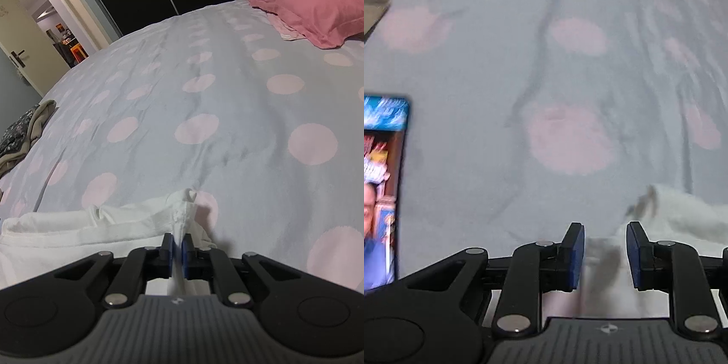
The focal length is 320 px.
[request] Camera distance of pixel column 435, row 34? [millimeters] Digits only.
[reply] 264
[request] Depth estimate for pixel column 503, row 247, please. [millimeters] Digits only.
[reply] 204
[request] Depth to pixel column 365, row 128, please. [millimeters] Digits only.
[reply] 195
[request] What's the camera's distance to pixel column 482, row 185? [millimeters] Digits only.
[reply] 218
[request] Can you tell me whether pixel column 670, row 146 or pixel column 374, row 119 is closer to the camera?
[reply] pixel column 374, row 119
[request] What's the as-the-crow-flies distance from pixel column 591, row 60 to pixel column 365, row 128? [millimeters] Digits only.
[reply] 235
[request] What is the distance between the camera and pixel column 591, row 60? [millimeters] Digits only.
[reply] 322
